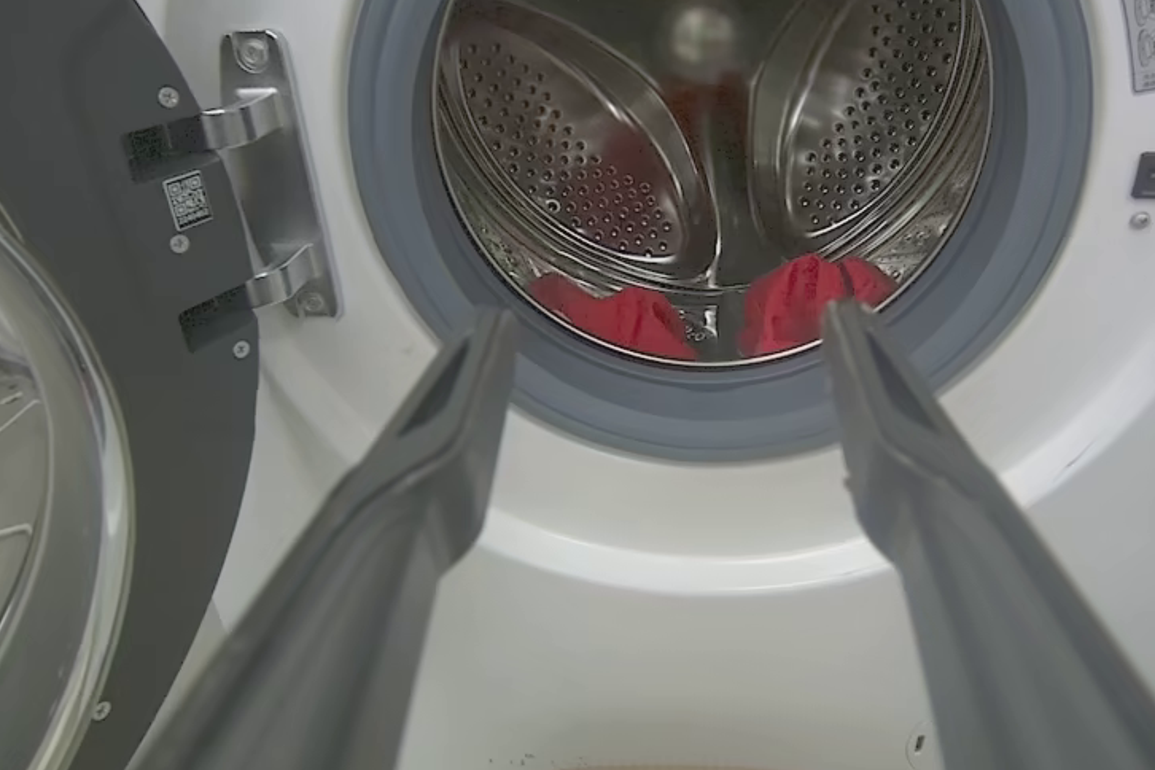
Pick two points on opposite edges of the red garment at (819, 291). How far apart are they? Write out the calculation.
True span: about 10.2 cm
Opposite edges: (742, 335), (869, 263)
Apparent span = sqrt((869 - 742)^2 + (335 - 263)^2) = 146 px
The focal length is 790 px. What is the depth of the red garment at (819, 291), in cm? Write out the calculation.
Distance from the camera = focal length * true span / apparent span = 790 * 10.2 / 146 = 55.2 cm
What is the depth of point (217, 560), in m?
0.353
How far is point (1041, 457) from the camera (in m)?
0.431
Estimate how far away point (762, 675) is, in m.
0.500
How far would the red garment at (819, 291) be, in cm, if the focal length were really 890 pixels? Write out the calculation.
Distance from the camera = focal length * true span / apparent span = 890 * 10.2 / 146 = 62.2 cm
